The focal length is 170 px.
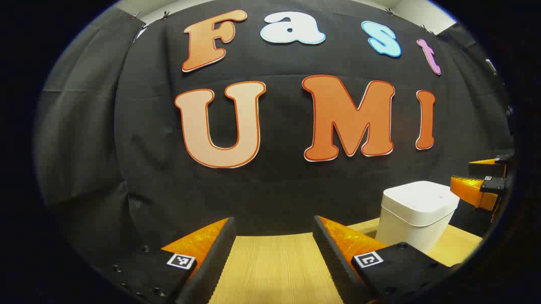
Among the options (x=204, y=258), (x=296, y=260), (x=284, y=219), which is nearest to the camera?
(x=204, y=258)

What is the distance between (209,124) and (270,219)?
0.395 metres

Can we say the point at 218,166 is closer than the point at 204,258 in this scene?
No

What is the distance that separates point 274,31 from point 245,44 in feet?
0.406

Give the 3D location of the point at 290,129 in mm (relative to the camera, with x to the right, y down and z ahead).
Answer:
(56, -73, 454)

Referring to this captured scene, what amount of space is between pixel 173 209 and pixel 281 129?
485mm

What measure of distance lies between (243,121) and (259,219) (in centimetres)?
35.9

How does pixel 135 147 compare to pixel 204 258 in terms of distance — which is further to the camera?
pixel 135 147

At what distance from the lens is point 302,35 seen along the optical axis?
42.3cm

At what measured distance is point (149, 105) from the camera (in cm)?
42.3

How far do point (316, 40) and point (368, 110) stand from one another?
0.330 m

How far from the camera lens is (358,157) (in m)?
0.467

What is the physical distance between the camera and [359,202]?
1.632 ft

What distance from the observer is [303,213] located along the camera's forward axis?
1.611 feet

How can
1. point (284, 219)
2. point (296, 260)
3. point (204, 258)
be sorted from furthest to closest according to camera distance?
point (284, 219) > point (296, 260) > point (204, 258)

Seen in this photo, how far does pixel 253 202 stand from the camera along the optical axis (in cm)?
48.6

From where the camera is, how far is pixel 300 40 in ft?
1.391

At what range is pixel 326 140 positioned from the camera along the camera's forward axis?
45.1cm

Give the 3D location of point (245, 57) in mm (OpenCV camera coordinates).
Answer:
(-81, -343, 437)

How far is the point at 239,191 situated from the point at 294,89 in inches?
15.35

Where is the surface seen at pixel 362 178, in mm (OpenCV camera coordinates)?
(313, 103, 482)

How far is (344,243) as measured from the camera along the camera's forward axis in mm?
86

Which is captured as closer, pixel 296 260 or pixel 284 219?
pixel 296 260
